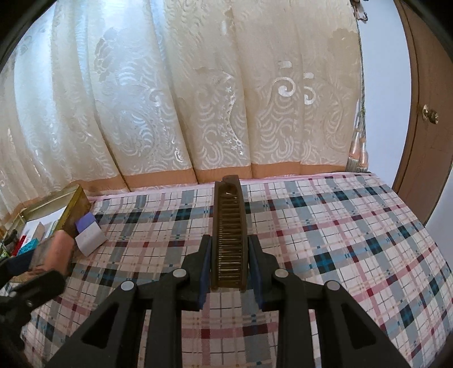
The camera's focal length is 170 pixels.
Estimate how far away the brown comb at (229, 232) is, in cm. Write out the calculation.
Physical span ≈ 2.4 cm
Endpoints: (213, 232), (247, 232)
Apparent span = 247 - 213 = 34 px
Depth = focal length * physical span / apparent span = 170 * 2.4 / 34 = 12.0 cm
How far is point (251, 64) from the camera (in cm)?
18.6
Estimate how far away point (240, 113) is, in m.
0.235
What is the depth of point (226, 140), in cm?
26.3
